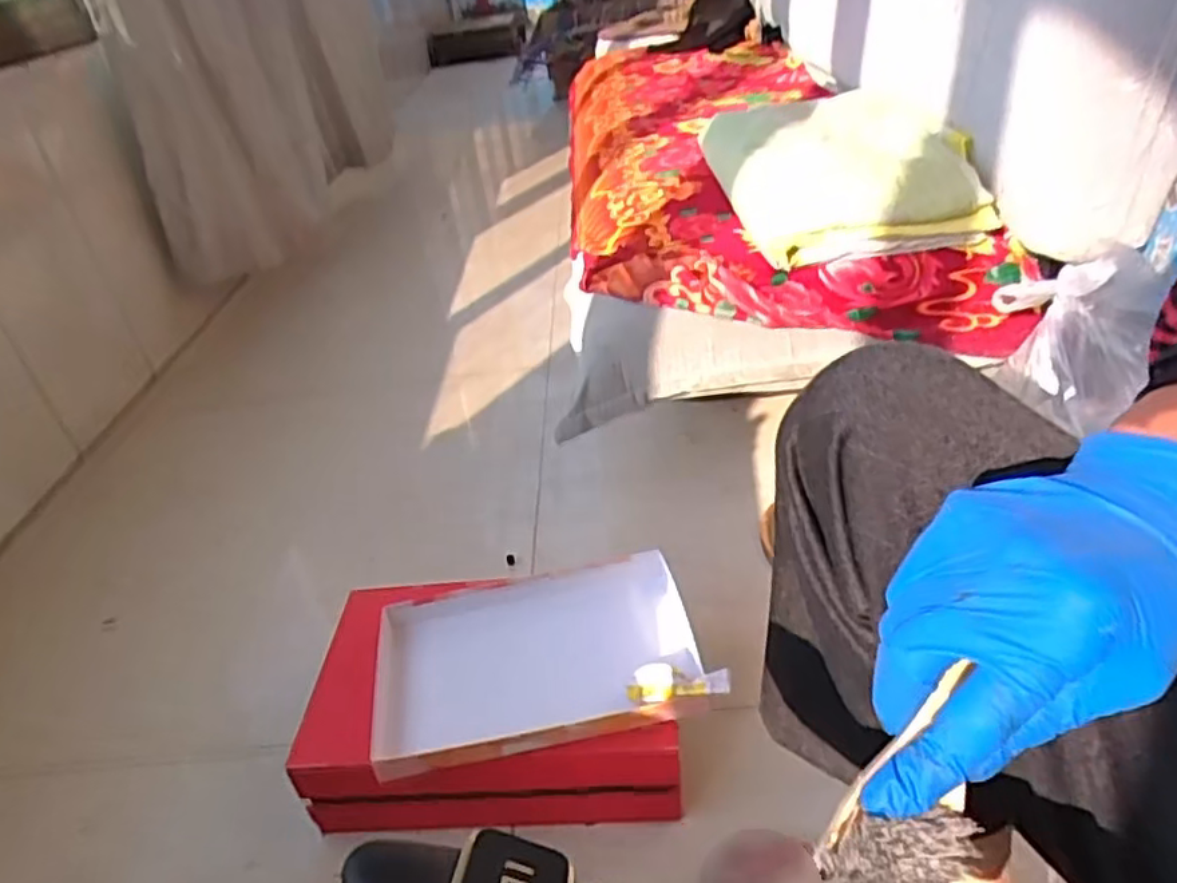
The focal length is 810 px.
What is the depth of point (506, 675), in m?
0.724
